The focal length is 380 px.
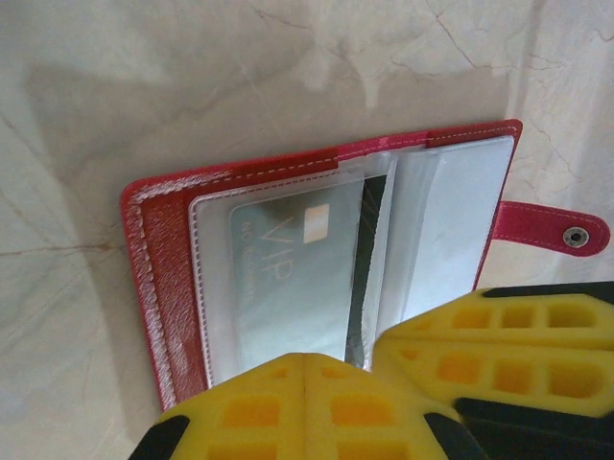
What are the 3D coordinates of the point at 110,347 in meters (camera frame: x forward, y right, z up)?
(0.095, -0.049, -0.030)

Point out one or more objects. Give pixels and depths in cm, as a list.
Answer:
- grey-green credit card (288, 278): 11.3 cm

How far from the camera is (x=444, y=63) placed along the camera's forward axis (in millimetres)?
125

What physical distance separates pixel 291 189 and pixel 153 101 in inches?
1.58

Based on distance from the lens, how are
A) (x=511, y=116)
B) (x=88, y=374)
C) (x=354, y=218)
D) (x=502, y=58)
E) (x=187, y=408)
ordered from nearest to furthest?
(x=187, y=408), (x=88, y=374), (x=354, y=218), (x=502, y=58), (x=511, y=116)

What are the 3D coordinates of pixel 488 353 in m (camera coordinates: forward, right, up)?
(0.089, 0.045, -0.029)

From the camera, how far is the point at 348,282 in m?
0.130

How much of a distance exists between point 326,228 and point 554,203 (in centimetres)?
18.9

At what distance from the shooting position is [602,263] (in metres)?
0.358

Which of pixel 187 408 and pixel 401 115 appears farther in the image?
pixel 401 115

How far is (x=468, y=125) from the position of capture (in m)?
0.144

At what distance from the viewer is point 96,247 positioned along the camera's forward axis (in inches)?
3.29

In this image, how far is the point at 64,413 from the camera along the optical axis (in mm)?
95

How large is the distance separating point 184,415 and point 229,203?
0.048 metres

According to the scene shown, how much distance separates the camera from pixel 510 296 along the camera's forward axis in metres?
0.107

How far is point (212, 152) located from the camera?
0.297 ft
